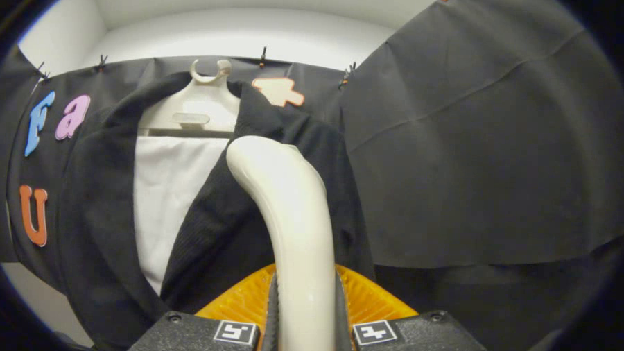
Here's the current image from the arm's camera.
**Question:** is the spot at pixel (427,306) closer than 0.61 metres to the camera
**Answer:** yes

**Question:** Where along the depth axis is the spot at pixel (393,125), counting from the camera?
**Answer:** 507 millimetres

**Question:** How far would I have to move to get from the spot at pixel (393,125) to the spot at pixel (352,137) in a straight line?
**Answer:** 192 millimetres

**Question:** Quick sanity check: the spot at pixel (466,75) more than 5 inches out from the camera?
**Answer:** yes

